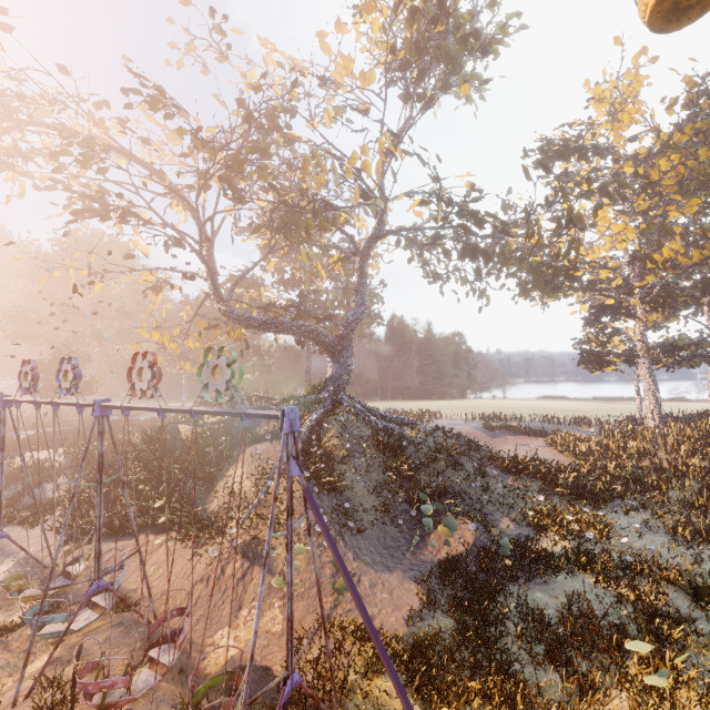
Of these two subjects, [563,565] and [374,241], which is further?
[374,241]

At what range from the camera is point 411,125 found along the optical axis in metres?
24.2

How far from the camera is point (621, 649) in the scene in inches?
334

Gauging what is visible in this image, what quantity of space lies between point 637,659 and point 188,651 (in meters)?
11.1

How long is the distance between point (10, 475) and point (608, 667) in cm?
3189

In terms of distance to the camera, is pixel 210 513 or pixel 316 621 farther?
pixel 210 513

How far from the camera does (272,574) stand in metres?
11.8

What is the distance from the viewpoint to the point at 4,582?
1062 cm

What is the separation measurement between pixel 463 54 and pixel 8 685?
31833 mm

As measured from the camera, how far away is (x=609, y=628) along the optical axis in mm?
8641

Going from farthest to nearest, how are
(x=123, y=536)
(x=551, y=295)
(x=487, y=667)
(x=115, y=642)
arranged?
(x=551, y=295), (x=123, y=536), (x=115, y=642), (x=487, y=667)

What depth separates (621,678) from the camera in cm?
746

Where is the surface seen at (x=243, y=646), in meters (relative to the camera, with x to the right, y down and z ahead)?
(-3.01, 7.86, 9.59)

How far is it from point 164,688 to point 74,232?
86.5 meters

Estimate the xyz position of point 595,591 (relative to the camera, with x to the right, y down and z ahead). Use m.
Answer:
(7.23, 7.13, 10.68)

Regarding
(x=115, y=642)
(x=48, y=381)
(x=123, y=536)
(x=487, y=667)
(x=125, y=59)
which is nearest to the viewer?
(x=487, y=667)

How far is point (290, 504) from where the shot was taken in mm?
6055

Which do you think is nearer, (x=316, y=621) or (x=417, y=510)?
(x=316, y=621)

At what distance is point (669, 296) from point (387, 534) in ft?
109

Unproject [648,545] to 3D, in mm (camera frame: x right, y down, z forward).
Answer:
(10610, 6879, 12836)

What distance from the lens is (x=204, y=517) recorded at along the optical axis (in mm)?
14844

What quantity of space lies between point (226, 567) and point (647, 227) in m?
31.9

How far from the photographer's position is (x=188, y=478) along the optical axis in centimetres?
1667
